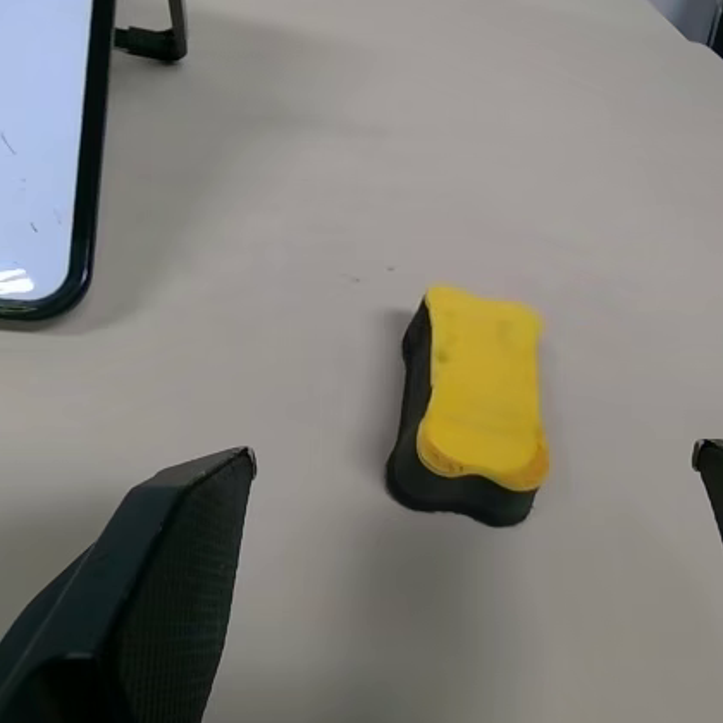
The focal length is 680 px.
Operator: Planning a pinch grasp on the eraser: how wide is it?
Robot: 31 millimetres
